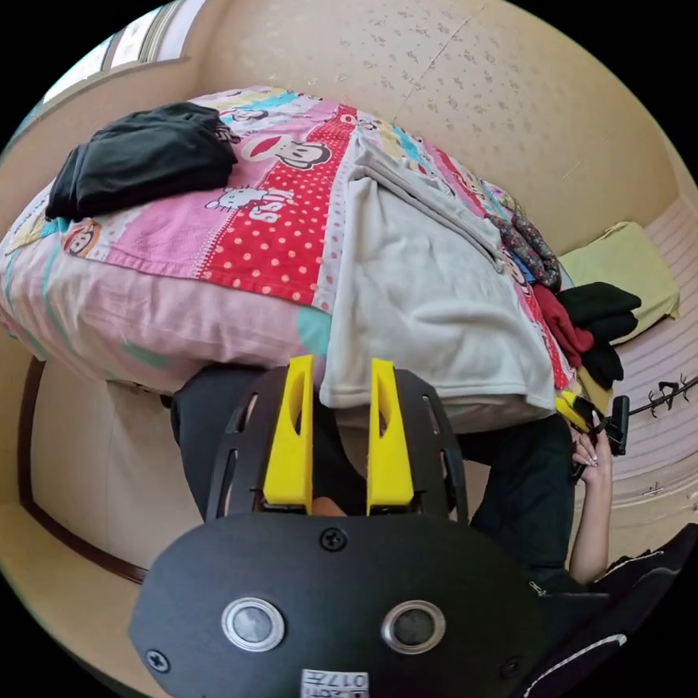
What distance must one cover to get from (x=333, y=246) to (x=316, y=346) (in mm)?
113

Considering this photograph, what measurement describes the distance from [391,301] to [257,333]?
145 millimetres

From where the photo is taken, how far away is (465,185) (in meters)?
0.82

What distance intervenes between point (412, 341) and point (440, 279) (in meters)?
0.13

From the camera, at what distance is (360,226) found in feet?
0.88

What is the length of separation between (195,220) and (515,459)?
722 millimetres

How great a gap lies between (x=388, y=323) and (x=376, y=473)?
0.596 feet

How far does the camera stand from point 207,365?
0.632ft

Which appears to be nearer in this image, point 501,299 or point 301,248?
point 301,248

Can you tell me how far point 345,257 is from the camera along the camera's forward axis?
0.23m

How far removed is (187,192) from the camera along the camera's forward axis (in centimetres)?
20.0

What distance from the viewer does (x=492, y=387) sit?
0.27m

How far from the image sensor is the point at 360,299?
0.22 m

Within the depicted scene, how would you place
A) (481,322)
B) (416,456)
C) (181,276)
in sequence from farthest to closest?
(481,322) > (181,276) > (416,456)

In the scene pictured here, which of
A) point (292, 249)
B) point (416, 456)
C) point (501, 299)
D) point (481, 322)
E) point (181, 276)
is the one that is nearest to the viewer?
point (416, 456)

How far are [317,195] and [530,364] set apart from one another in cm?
43.9

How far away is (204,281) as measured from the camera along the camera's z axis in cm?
16.6

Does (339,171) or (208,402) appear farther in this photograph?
(339,171)

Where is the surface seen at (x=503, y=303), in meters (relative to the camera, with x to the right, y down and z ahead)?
(0.298, -0.092, 0.371)

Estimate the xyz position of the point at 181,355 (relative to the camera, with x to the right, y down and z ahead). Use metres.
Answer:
(-0.157, 0.003, 0.174)

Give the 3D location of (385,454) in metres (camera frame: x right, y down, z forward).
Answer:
(0.013, 0.037, 0.072)

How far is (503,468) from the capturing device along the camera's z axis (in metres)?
0.42

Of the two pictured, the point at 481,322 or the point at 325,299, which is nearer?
the point at 325,299
